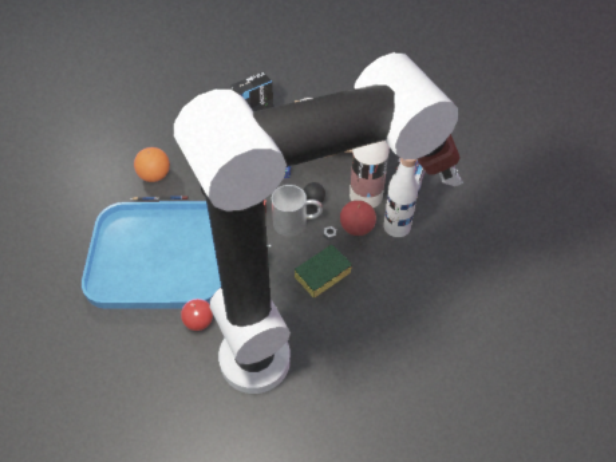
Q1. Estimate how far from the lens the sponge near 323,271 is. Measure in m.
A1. 1.38 metres.

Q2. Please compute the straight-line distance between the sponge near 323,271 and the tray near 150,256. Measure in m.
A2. 0.38 metres.

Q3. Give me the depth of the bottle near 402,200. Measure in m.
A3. 1.37 metres.

